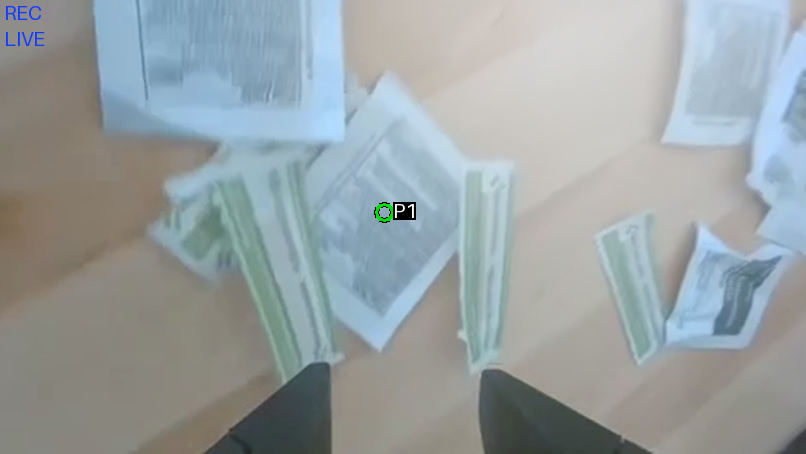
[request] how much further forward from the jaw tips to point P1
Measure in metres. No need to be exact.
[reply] 0.05
